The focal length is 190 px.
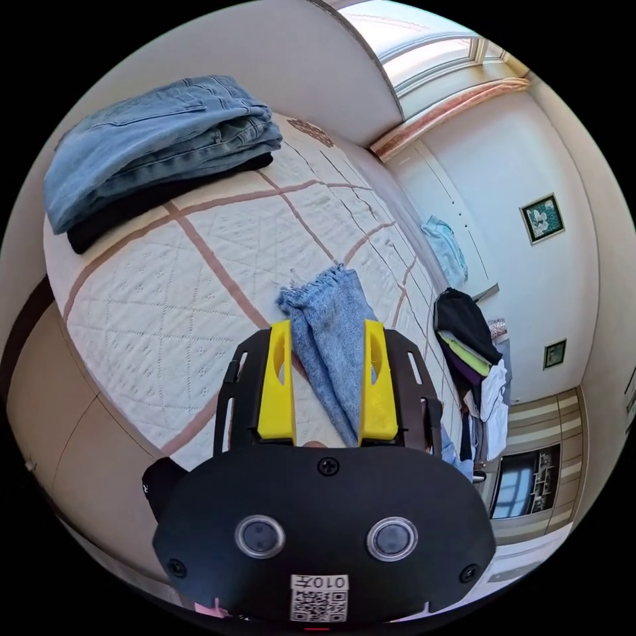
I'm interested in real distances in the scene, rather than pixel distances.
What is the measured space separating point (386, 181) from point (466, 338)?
1229 millimetres

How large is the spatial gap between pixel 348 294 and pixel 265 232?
0.16 meters

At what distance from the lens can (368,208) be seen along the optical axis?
559mm

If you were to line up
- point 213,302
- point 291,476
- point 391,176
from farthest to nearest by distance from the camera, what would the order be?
point 391,176 → point 213,302 → point 291,476

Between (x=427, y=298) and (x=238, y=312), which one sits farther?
(x=427, y=298)

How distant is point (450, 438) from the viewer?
0.54 metres

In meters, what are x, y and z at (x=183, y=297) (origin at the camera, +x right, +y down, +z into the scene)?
(-0.129, -0.025, 0.146)

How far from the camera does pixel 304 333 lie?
0.714 ft

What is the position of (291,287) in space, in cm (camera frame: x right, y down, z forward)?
(-3.7, -4.9, 23.9)

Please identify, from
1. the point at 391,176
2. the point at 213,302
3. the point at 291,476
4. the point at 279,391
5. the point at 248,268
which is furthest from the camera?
the point at 391,176

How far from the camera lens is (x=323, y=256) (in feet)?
1.02

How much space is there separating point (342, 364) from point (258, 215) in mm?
243

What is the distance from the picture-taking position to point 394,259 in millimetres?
550

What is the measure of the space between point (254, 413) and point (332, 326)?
0.19 metres

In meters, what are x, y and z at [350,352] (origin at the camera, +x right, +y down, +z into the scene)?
(0.042, 0.040, 0.255)

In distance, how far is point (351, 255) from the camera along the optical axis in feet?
1.23

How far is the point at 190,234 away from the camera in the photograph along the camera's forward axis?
15.8 cm

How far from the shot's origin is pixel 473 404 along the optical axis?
0.66 meters

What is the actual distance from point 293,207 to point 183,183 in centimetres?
19.4

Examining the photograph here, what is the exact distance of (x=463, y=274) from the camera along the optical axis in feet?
4.99

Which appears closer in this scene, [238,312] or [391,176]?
[238,312]

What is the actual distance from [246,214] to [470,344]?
80.3 centimetres

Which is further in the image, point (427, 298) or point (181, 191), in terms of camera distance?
point (427, 298)
